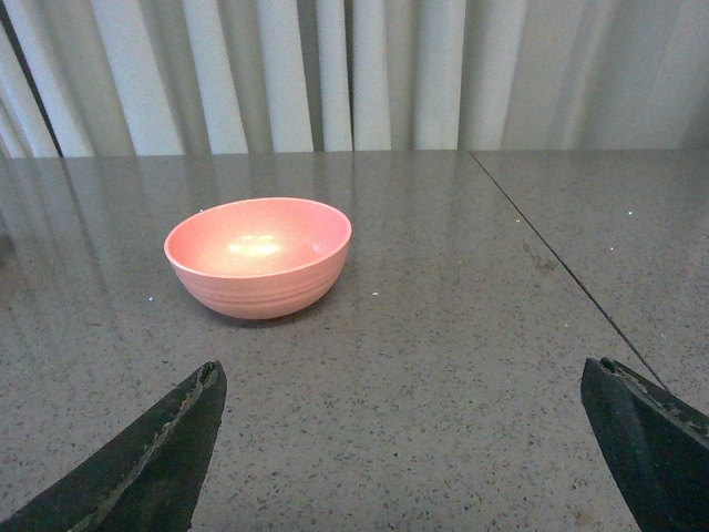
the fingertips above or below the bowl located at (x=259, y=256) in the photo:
below
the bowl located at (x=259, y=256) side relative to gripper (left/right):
left
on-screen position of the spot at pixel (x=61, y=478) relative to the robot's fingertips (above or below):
below
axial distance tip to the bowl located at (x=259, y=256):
0.26 metres
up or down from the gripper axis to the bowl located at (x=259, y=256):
down
